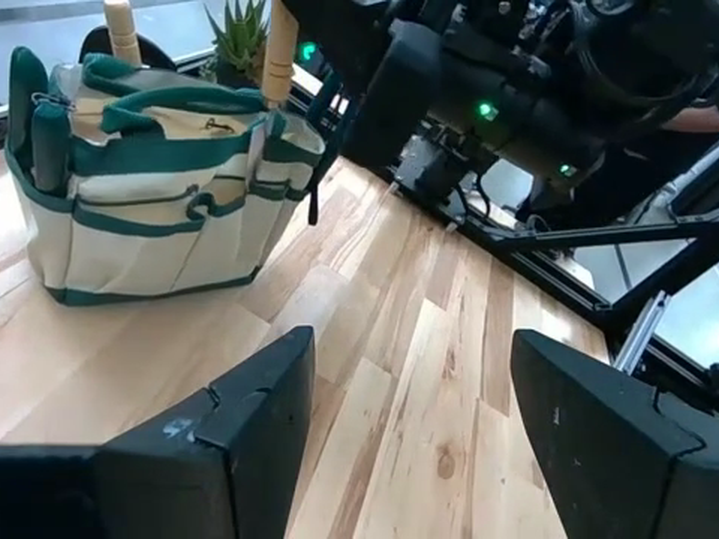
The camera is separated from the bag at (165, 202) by 30 cm.
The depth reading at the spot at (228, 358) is 40 cm.
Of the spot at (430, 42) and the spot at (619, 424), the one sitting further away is the spot at (430, 42).
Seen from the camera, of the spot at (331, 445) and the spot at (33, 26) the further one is the spot at (33, 26).
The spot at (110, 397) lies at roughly 33 cm from the camera.
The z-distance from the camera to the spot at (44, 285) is 34 cm.
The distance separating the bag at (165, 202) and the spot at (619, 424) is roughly 29 cm.
